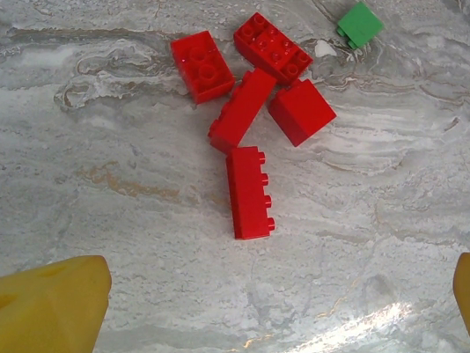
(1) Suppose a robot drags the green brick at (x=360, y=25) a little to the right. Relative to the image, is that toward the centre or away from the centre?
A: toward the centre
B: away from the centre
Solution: B
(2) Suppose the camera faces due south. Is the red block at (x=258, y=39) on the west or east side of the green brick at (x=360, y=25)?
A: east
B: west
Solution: A
